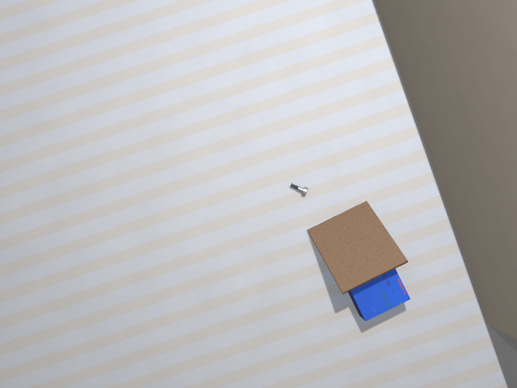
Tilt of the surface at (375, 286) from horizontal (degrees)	0°
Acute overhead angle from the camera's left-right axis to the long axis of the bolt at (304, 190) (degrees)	25°
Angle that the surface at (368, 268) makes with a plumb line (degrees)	54°
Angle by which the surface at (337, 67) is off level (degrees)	0°
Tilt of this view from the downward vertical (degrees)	2°
